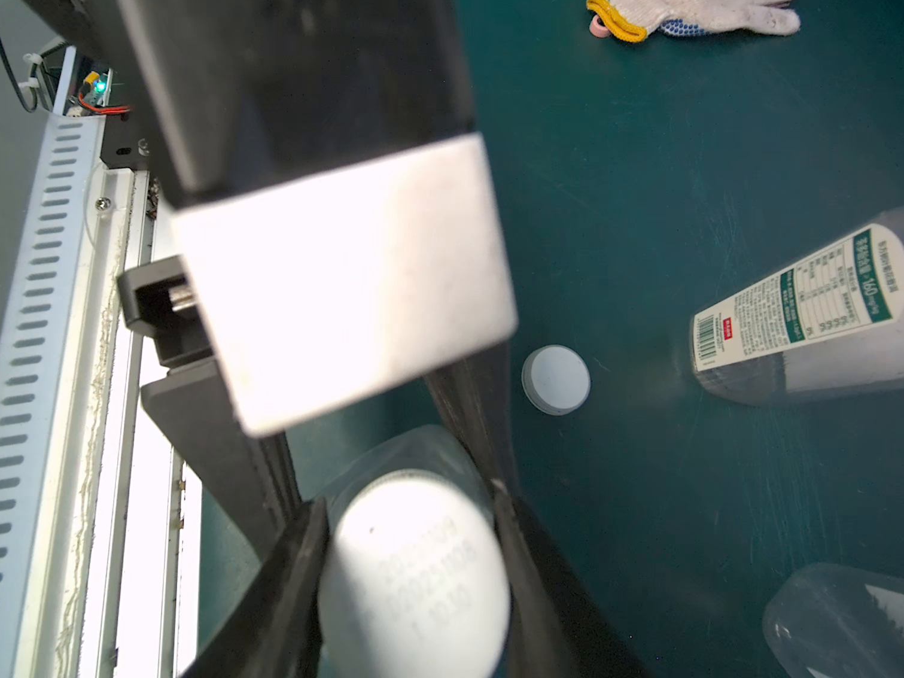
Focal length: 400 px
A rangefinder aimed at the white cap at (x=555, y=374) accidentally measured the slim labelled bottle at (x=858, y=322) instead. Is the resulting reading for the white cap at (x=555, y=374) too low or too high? too low
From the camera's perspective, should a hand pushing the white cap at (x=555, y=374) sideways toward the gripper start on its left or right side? right
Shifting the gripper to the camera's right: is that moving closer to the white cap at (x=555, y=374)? yes
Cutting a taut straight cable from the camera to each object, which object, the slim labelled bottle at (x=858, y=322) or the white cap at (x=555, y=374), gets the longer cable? the white cap
